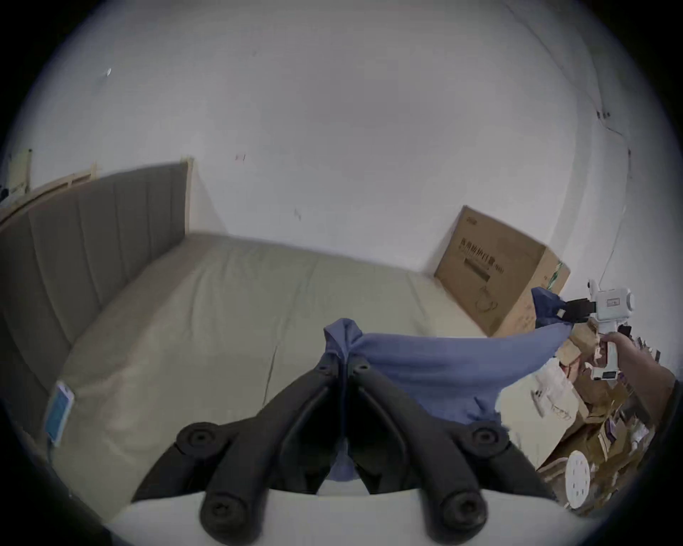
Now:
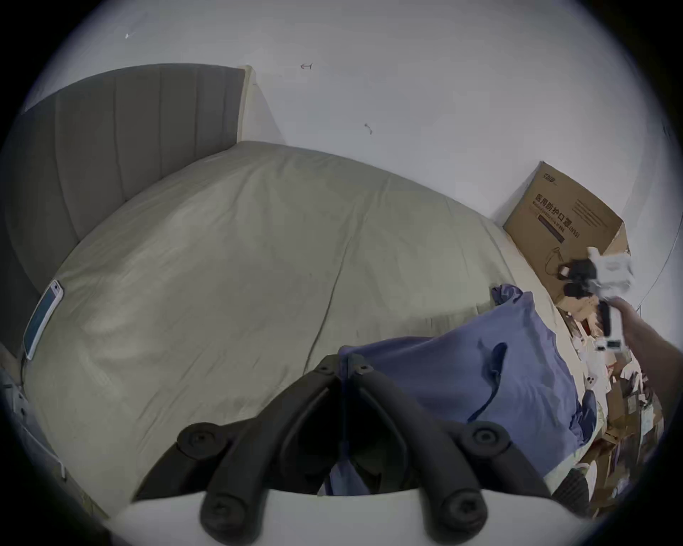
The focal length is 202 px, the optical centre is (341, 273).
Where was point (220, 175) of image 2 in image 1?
[175, 283]
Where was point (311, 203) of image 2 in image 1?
[247, 311]
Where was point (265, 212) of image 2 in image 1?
[214, 325]
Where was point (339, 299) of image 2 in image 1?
[269, 393]
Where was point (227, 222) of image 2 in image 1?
[188, 338]
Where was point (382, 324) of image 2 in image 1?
hidden
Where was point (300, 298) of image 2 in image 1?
[244, 395]
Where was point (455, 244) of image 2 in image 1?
[370, 319]
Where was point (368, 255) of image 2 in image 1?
[289, 354]
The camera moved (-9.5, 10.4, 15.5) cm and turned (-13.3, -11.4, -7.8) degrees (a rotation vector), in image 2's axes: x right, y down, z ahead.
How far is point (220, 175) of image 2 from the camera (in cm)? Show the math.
Same point in image 1: (175, 283)
Lens distortion: too large to triangulate
Estimated depth ≈ 44.5 cm
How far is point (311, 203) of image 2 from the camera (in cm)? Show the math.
Same point in image 1: (247, 311)
Lens distortion: too large to triangulate
Estimated depth ≈ 43.2 cm
